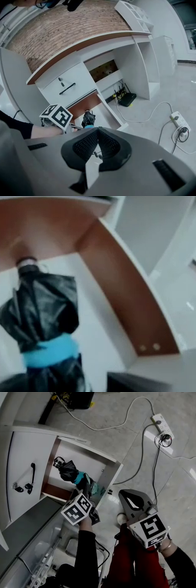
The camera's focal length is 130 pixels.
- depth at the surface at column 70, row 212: 16.6 cm
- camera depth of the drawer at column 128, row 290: 23.0 cm
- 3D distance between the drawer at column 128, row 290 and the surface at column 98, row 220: 13.4 cm
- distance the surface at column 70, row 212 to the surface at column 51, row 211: 3.1 cm
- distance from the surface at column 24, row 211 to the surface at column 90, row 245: 15.0 cm
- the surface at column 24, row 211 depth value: 11.7 cm
